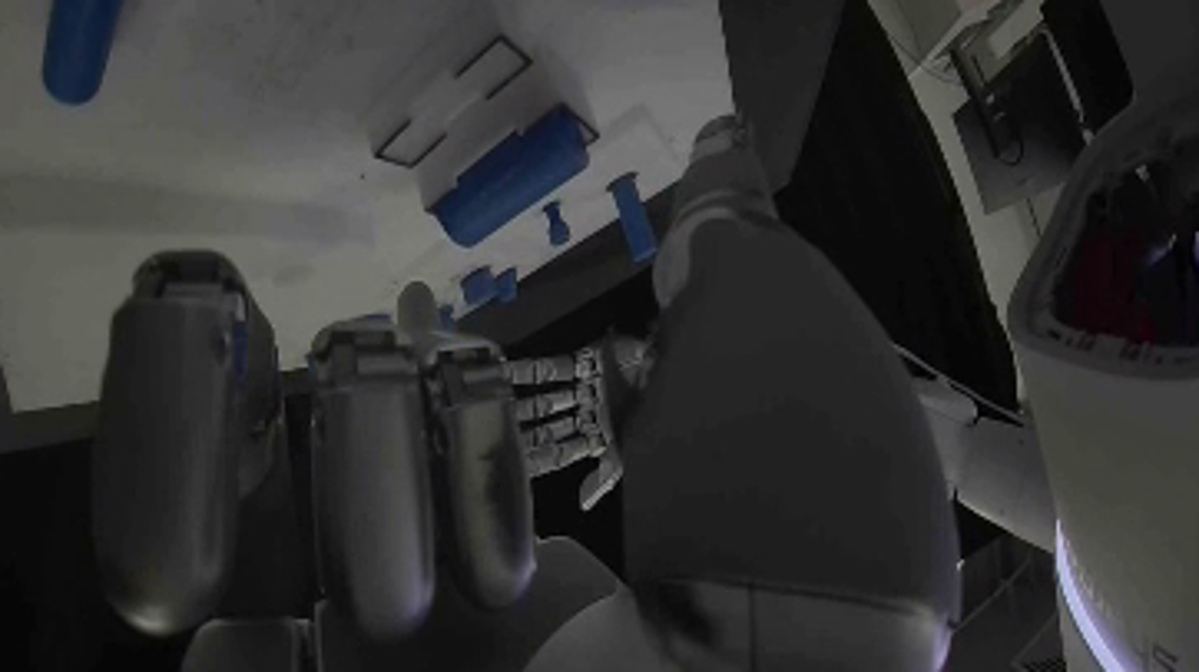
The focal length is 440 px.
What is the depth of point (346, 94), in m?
0.126
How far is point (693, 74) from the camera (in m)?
0.208
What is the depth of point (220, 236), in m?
0.130
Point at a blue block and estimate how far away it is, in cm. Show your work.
Pixel: (551, 153)
Edges: (445, 226), (582, 127)
Size in the image = √((582 − 445)² + (226 − 127)²) = 169 px
True size ≈ 6.0 cm
Depth = focal length × true size / size in the image = 440 × 6.0 / 169 = 15.6 cm
